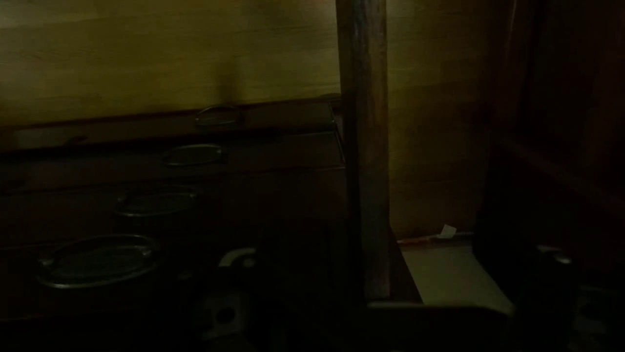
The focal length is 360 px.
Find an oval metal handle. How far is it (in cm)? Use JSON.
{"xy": [100, 260], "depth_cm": 30.5}
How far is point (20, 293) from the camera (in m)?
0.284
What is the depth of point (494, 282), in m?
0.968
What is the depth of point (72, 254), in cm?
31.8
